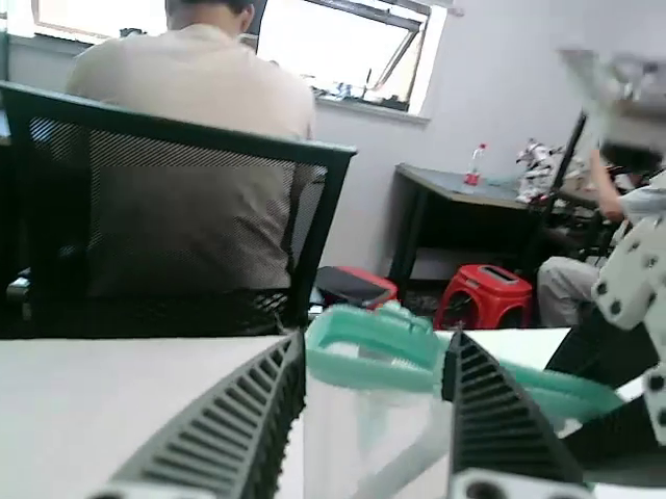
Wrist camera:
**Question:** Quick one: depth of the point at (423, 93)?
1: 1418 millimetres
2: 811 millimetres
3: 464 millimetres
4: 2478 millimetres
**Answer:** 4

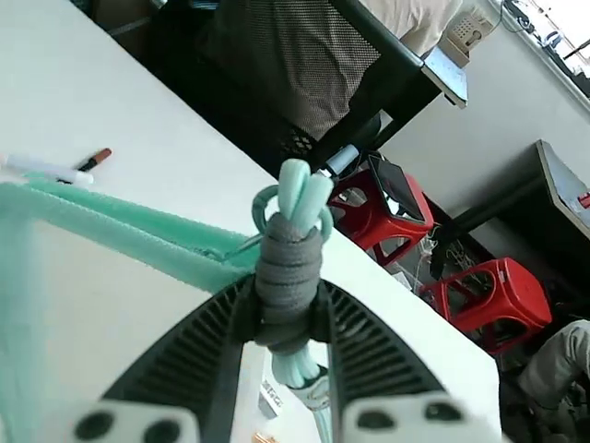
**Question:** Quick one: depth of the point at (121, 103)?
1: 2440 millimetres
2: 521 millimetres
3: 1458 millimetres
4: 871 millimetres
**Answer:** 2

